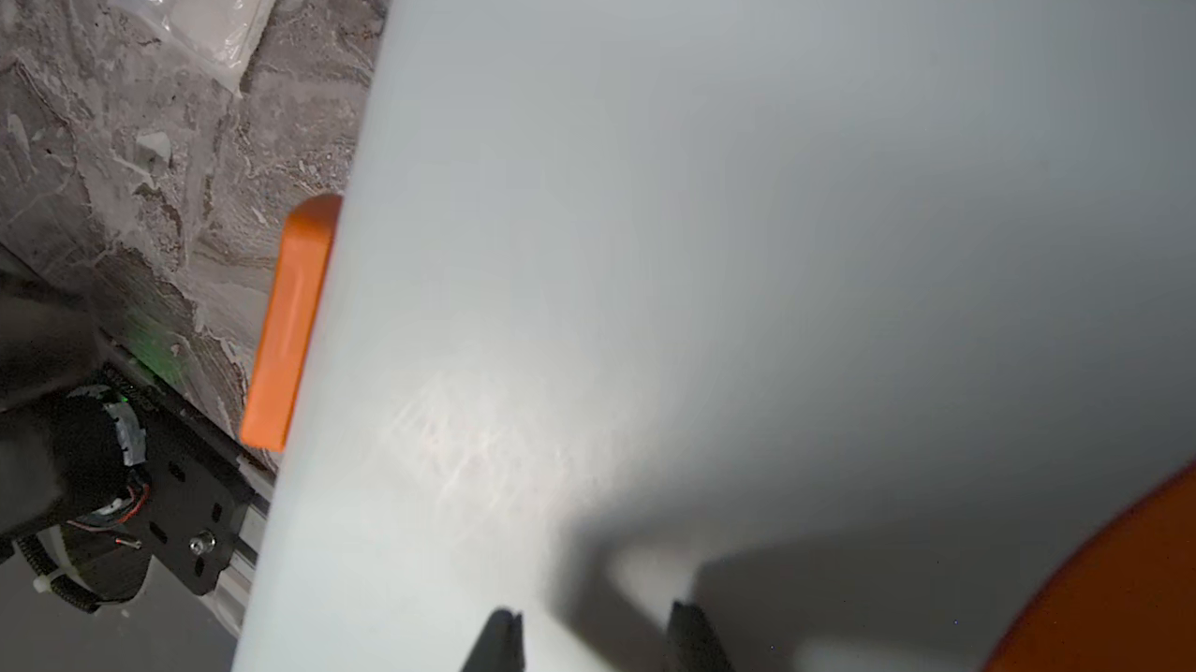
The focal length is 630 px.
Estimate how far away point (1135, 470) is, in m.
0.07
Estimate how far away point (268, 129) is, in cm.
31.7
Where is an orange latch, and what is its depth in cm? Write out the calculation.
Location: (308, 234)
Edges: (259, 447), (317, 196)
Apparent span = sqrt((317 - 259)^2 + (447 - 196)^2) = 258 px
True span: about 5.3 cm
Distance from the camera = focal length * true span / apparent span = 630 * 5.3 / 258 = 12.9 cm
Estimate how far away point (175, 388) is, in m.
0.36
